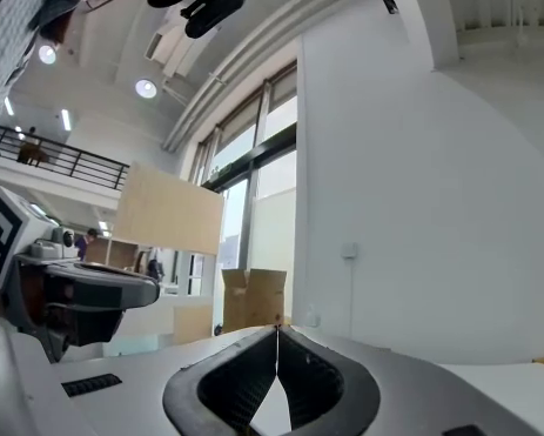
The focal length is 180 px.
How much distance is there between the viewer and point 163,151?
4972 mm

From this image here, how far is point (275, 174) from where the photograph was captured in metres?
2.077

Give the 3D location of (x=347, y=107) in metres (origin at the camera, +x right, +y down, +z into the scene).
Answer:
(0.538, -0.820, 1.159)

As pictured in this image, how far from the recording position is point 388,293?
691mm

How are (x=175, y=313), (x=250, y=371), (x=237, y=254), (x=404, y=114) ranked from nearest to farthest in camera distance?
(x=250, y=371)
(x=404, y=114)
(x=175, y=313)
(x=237, y=254)

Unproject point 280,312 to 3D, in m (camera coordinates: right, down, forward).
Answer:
(0.055, 0.633, 1.095)

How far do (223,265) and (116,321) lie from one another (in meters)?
2.273

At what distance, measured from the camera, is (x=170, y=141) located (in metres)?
4.965

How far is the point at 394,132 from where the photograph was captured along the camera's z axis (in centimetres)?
87.2

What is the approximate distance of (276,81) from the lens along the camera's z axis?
291.8 cm

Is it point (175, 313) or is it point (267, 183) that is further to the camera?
point (267, 183)

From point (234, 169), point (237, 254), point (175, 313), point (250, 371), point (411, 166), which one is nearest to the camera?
point (250, 371)

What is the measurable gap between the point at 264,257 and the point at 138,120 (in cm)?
581.3

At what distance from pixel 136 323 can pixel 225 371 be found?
166.0 centimetres

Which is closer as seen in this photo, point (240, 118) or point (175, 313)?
point (175, 313)

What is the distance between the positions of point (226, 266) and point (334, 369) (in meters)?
2.343

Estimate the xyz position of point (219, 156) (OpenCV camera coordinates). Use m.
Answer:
(-1.077, -1.266, 3.540)

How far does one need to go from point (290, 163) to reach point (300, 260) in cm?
121.3

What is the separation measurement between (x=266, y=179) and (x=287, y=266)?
1.127 m

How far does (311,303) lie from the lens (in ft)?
3.142

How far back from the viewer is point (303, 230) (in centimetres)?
113.0

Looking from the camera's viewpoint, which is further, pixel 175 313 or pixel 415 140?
pixel 175 313

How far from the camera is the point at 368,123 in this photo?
1006mm
